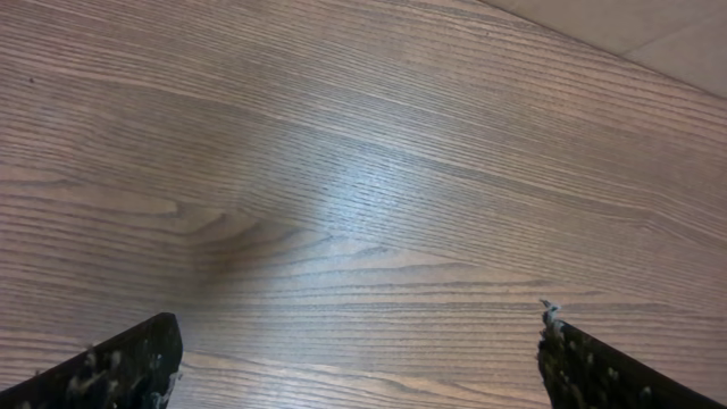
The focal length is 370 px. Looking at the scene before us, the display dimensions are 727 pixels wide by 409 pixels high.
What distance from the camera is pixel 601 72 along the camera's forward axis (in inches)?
15.89

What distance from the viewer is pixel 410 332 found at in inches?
14.32

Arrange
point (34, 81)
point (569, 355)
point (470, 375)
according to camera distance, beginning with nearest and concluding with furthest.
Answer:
point (569, 355) < point (34, 81) < point (470, 375)

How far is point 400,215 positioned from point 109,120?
26.0 cm

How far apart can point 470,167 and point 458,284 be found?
0.119 meters

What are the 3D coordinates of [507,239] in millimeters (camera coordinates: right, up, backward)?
(148, -35, -384)

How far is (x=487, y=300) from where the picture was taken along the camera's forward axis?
382 mm

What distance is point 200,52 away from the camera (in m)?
0.309

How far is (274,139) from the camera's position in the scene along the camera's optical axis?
1.068 feet

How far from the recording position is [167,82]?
0.996ft

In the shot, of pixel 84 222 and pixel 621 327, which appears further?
pixel 621 327

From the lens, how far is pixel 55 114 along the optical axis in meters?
0.285

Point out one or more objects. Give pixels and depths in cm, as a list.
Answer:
- pale floor strip (636, 24): 34.4 cm

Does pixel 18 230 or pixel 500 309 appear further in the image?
pixel 500 309

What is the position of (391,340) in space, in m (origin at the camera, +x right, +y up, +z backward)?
(0.025, -0.131, -0.359)

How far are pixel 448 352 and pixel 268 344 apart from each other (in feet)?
0.584

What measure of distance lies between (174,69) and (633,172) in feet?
1.595

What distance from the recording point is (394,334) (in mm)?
360
